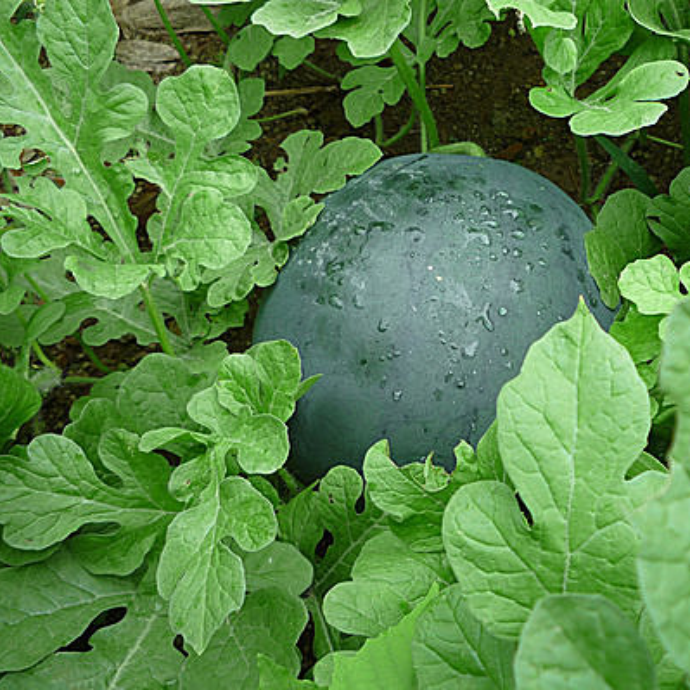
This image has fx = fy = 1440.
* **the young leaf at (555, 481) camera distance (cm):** 63.4
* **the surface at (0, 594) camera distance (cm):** 87.3
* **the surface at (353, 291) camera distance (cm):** 92.8
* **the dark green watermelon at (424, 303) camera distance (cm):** 91.0
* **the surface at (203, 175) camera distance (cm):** 91.7
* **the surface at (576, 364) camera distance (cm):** 63.1
